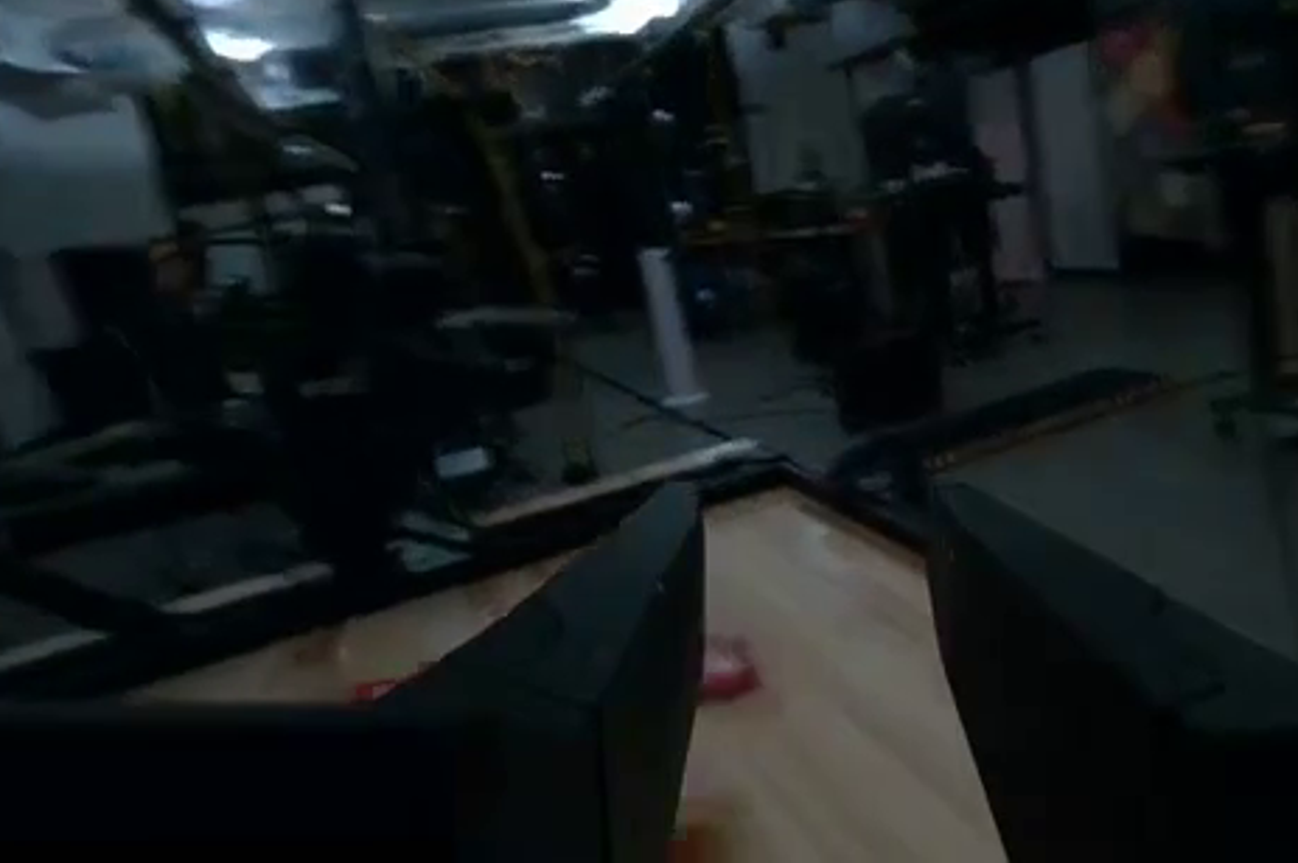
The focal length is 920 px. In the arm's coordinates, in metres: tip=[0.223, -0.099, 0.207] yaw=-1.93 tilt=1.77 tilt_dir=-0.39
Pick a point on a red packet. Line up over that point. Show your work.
Red packet: pixel (727, 671)
Going straight down, the gripper lands: below the picture
Error right in the picture ≈ -0.061 m
Error up in the picture ≈ 0.379 m
Picture right, in the arm's axes = (cos(yaw), sin(yaw)) = (cos(-1.93), sin(-1.93)) = (-0.352, -0.936)
Picture up, in the arm's axes = (-sin(yaw), cos(yaw)) = (0.936, -0.352)
Move = error right * picture right + error up * picture up = -0.061 * (-0.352, -0.936) + 0.379 * (0.936, -0.352) = (0.376, -0.076) m
Goal = tip + move = (0.223, -0.099) + (0.376, -0.076) = (0.599, -0.175) m
Distance to move = sqrt(0.376^2 + (-0.076)^2) = 0.384 m
Lined up before the move (within 0.02 m)? 0.384 >= 0.02, so no
